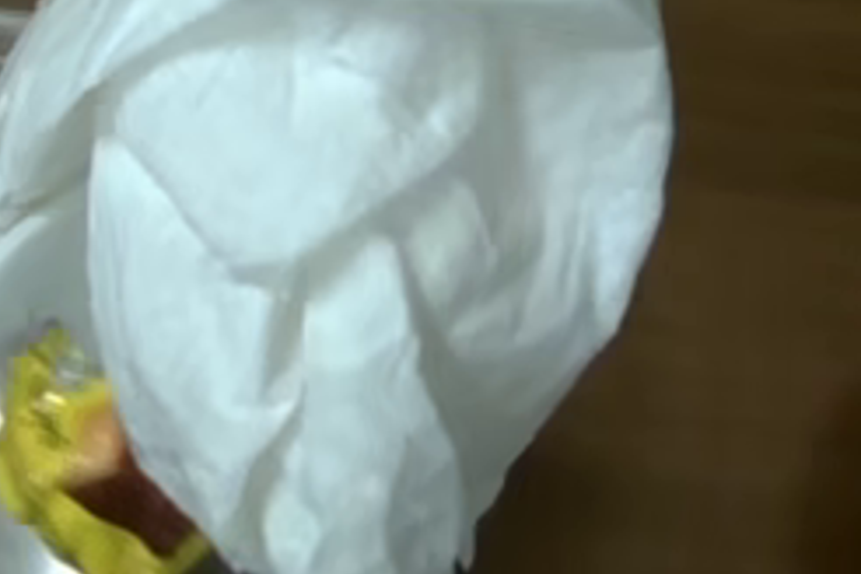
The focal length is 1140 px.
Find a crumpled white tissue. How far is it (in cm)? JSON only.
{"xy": [348, 138], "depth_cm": 7.6}
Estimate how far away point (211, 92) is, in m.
0.078
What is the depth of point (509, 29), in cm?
8.1
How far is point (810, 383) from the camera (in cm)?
30.8
